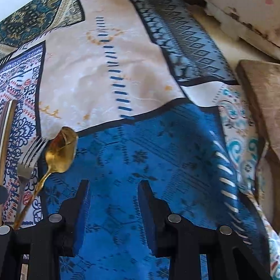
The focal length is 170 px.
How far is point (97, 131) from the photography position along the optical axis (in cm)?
16.9

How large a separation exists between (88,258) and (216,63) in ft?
0.84

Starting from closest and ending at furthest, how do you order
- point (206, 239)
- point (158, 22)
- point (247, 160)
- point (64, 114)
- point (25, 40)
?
point (206, 239), point (247, 160), point (64, 114), point (158, 22), point (25, 40)

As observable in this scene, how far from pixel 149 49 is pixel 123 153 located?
13.0cm

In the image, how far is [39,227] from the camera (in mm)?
62

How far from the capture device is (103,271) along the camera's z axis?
0.12m

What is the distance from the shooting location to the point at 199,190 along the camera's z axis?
14.3 centimetres

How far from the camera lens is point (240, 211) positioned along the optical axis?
11.3 cm

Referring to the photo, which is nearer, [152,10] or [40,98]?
[40,98]

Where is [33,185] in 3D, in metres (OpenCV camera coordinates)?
(-0.113, 0.050, 0.156)

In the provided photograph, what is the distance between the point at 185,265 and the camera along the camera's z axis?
5.0 centimetres

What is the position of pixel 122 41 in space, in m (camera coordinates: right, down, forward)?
(-0.019, -0.130, 0.201)

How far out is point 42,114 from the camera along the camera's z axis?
0.594 feet

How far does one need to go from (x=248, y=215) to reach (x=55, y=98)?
0.765 feet

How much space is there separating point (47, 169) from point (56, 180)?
0.055ft

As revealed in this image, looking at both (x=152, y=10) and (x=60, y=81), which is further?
(x=152, y=10)

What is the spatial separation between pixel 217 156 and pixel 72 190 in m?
0.13

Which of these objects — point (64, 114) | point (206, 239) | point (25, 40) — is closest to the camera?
point (206, 239)

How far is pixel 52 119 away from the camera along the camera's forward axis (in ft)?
0.59

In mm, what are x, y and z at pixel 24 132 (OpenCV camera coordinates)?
(-139, -10, 177)

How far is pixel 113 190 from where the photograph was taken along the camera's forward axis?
0.15m

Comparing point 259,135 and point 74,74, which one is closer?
point 259,135

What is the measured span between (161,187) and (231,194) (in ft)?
0.20
